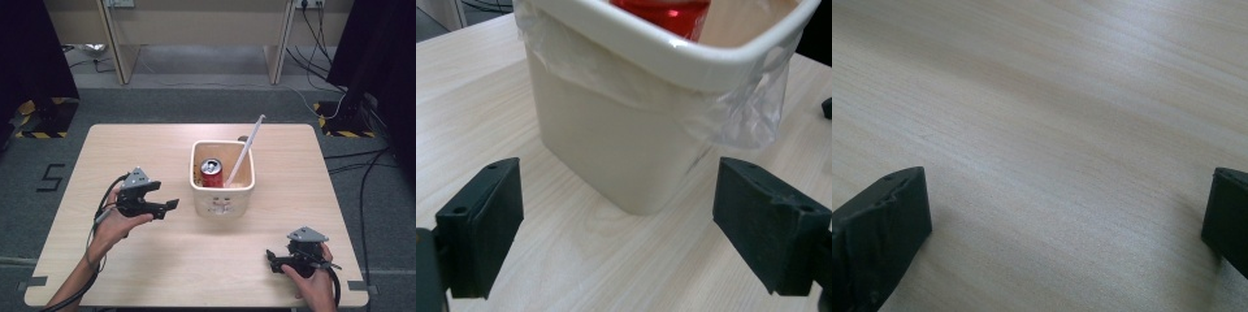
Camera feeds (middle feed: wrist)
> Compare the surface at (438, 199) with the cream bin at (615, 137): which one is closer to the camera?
cream bin at (615, 137)
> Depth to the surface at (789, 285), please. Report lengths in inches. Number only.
2.9
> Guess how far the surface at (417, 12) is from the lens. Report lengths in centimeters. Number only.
159.9
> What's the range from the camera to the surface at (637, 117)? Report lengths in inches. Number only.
6.3
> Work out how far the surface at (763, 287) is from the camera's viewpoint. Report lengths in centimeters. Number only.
21.4
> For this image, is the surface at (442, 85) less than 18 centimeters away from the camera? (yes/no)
no
